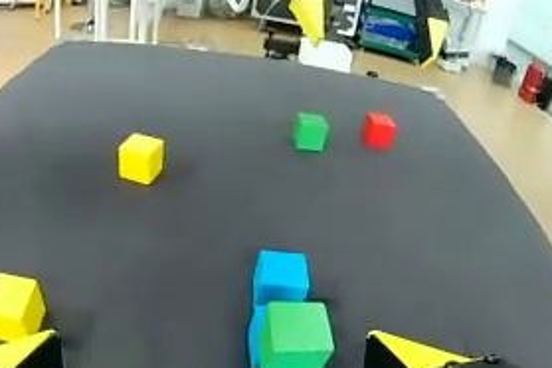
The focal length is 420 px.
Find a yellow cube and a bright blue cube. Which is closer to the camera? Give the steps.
Yellow cube: pixel (10, 305), depth ~ 20.6 cm
Bright blue cube: pixel (279, 279), depth ~ 25.3 cm
Depths: 20.6 < 25.3
Closer to the camera: yellow cube
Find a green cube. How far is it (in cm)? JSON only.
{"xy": [297, 343], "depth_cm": 18.1}
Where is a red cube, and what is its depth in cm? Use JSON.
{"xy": [380, 127], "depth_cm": 46.5}
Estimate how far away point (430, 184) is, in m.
0.424
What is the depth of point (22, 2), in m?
3.750
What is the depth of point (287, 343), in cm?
18.0
